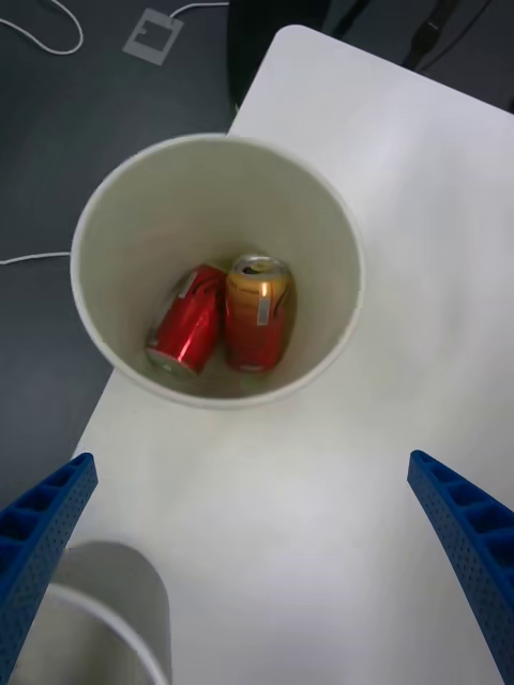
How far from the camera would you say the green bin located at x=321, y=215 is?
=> 0.350 metres
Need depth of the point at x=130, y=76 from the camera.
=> 1.620 metres
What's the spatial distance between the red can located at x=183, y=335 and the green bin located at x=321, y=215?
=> 0.180 metres
